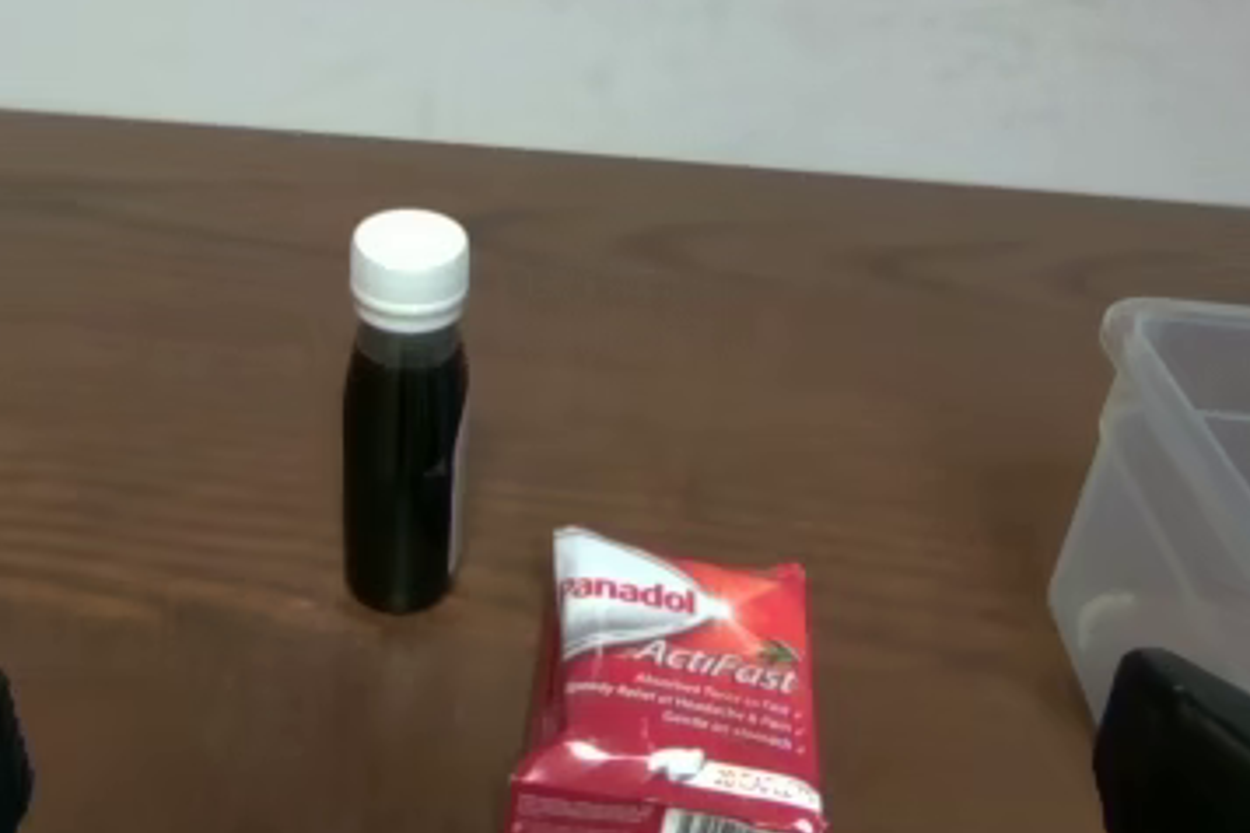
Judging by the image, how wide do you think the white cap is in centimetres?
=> 2.8
